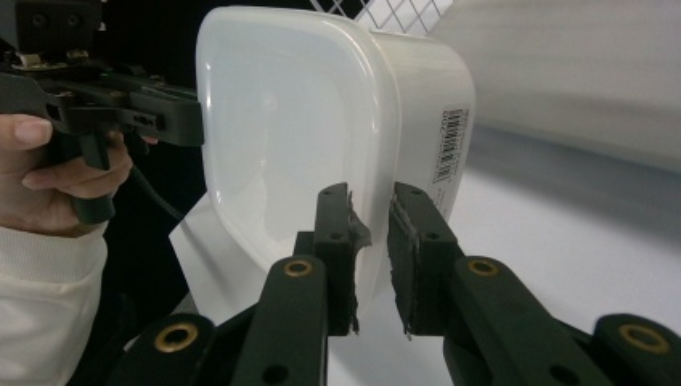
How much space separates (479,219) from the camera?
0.249m

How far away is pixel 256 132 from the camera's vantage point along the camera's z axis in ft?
0.560

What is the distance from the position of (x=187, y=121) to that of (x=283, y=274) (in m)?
0.161

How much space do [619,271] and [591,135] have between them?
88 millimetres

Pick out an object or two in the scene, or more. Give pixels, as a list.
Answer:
- barcode label (445,145)

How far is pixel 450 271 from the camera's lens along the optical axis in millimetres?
74

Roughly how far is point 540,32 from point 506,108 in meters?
0.080

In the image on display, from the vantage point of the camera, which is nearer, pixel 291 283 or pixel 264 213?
pixel 291 283

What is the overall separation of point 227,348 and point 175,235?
0.498m

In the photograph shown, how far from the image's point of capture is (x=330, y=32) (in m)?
0.097

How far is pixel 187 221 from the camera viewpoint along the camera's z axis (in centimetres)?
51.2

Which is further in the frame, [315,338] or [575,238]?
[575,238]

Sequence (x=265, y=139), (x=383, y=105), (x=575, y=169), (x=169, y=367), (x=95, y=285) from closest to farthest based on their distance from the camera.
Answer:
(x=169, y=367) → (x=383, y=105) → (x=265, y=139) → (x=575, y=169) → (x=95, y=285)

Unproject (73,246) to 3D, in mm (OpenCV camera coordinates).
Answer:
(-211, 43, 274)

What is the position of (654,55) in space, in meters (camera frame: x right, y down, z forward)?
(0.204, -0.089, 0.226)

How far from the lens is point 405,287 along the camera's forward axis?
8.1 centimetres

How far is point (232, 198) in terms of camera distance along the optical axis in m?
0.197

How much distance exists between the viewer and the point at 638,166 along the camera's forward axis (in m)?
0.208
